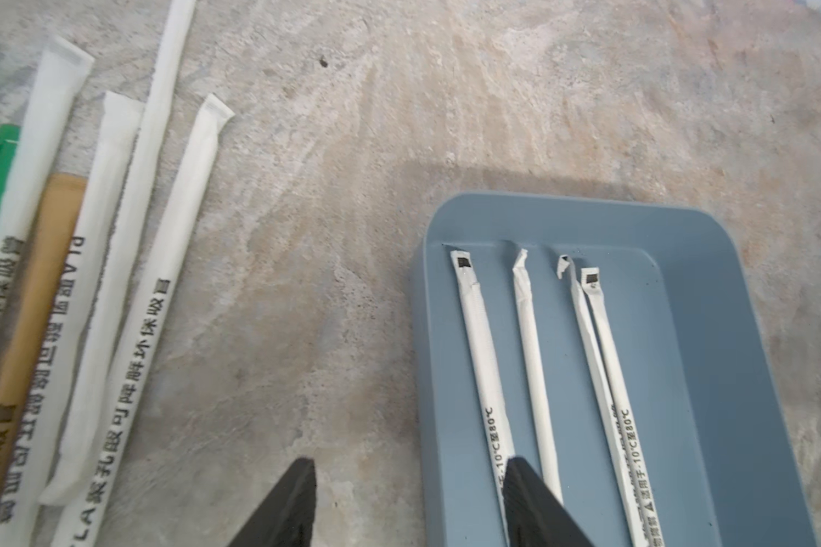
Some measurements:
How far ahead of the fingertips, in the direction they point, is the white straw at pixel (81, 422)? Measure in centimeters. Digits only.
3.1
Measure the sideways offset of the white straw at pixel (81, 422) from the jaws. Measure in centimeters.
left 11.8
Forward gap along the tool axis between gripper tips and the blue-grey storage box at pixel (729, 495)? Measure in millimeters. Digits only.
59
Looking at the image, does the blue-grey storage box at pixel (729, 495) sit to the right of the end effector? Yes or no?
Yes
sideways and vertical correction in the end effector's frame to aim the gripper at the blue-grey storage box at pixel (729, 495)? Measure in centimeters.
right 16.6; down 10.3
